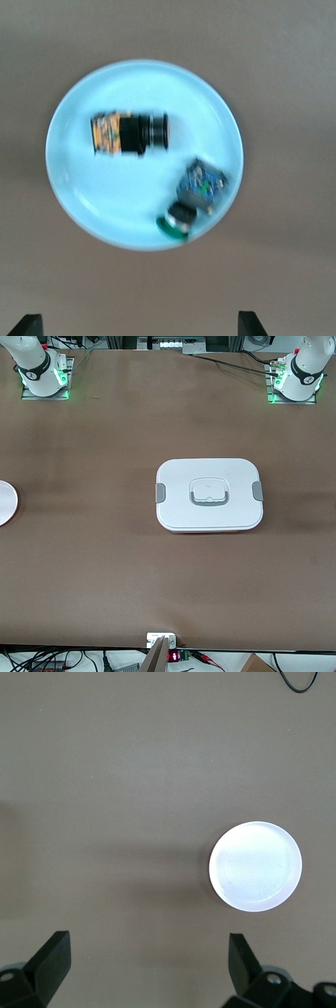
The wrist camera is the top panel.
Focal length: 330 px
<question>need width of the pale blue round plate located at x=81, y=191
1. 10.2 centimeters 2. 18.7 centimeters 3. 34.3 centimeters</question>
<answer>2.</answer>
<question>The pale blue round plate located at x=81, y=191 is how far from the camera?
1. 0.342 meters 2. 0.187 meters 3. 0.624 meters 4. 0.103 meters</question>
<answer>1.</answer>
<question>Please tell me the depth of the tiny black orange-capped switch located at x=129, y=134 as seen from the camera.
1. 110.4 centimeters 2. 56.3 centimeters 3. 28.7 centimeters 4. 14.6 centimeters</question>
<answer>3.</answer>
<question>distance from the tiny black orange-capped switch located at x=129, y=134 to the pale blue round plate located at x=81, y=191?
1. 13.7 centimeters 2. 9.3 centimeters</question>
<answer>2.</answer>
